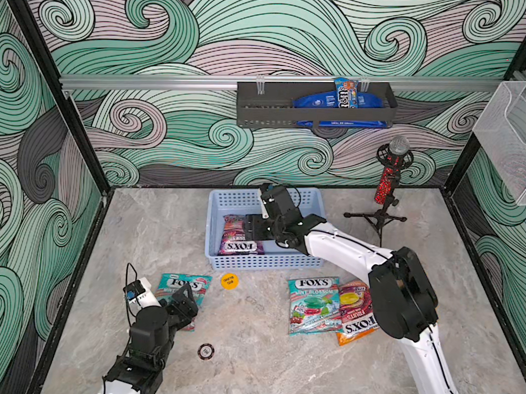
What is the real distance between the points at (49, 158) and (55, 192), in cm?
9.6
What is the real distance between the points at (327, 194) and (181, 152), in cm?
50.3
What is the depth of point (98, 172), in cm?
120.4
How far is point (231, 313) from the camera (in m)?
0.944
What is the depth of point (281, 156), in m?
1.191
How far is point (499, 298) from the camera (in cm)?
102.4
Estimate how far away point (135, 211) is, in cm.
117.2
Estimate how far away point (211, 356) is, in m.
0.870
